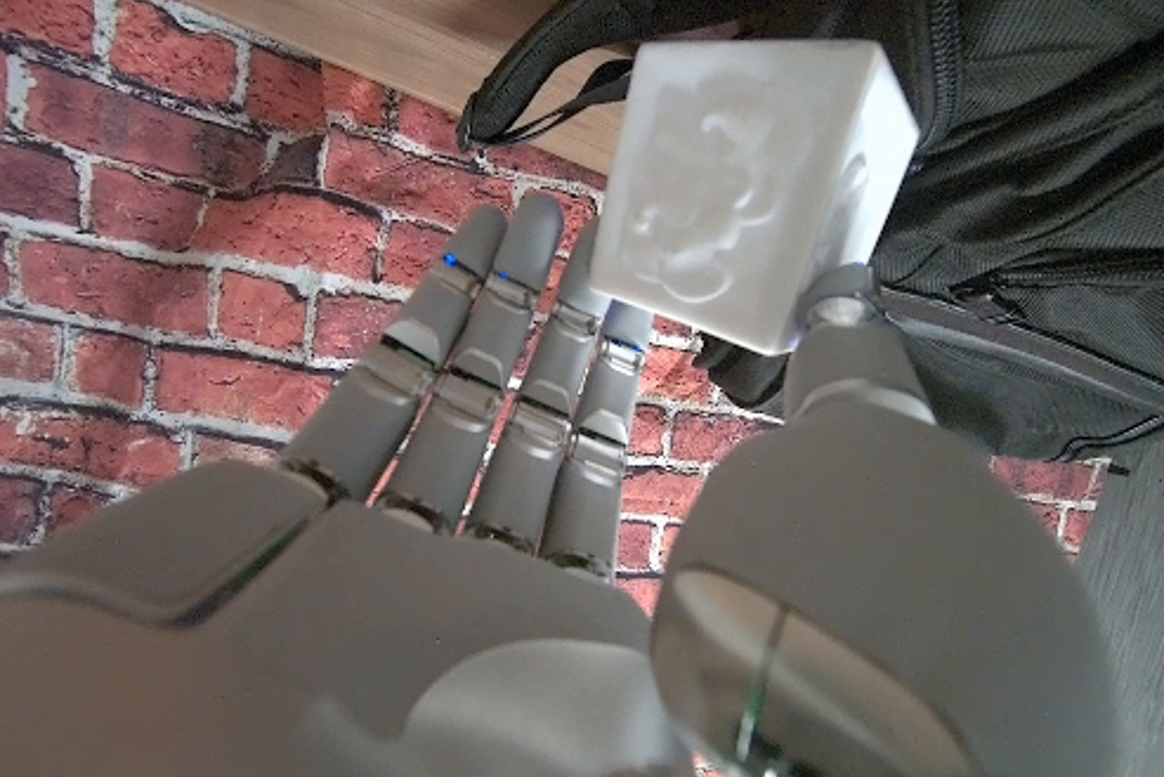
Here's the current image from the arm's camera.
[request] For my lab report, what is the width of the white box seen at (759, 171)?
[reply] 5.6 centimetres
